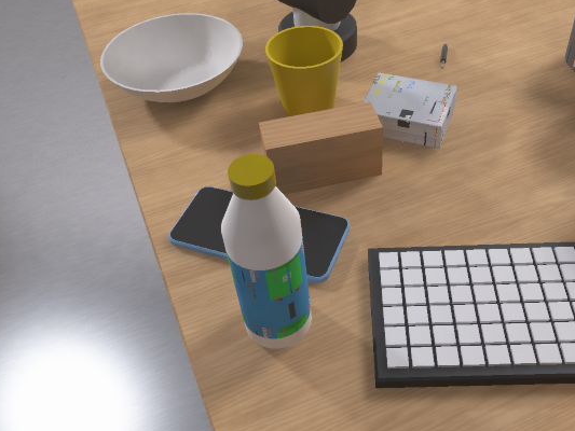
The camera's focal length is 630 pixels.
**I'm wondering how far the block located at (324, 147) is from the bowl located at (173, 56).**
It's about 12.3 inches.

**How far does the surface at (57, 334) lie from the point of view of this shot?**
Somewhere near 65.9 inches.

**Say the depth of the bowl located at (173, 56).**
About 32.0 inches.

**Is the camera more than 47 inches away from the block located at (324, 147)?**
no

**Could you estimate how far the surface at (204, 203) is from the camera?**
Maybe 24.7 inches.

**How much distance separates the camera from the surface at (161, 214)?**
It's 24.9 inches away.

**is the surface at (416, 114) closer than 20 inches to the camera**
no

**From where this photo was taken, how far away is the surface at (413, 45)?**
I'd estimate 31.4 inches.

